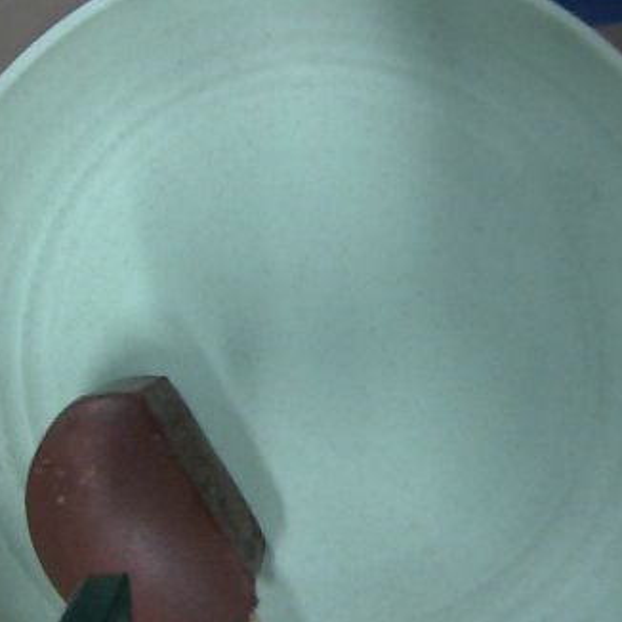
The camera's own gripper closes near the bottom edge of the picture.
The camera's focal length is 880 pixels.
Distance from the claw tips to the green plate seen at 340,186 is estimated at 10 centimeters.
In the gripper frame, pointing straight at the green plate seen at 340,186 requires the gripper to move up.
